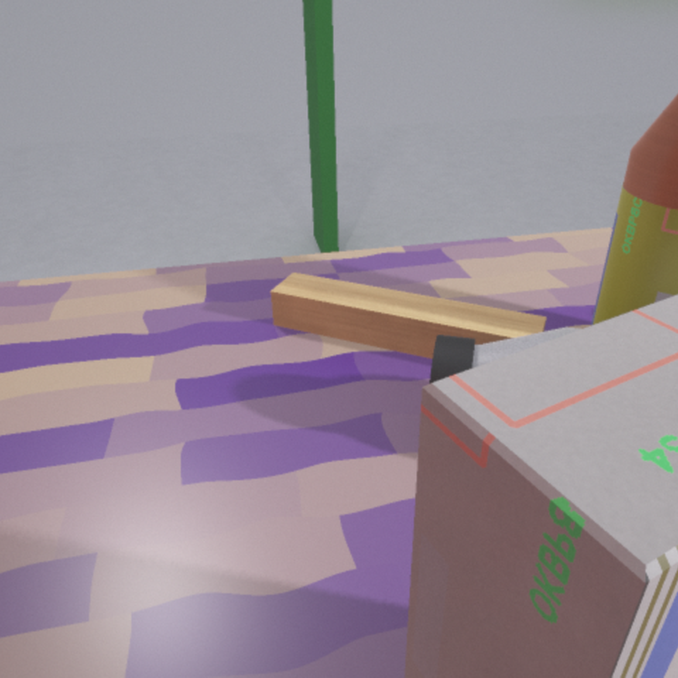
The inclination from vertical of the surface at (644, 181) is 0°.
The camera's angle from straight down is 59°.
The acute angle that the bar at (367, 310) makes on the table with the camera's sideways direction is 24°.
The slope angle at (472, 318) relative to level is 0°.
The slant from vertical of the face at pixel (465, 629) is 0°.
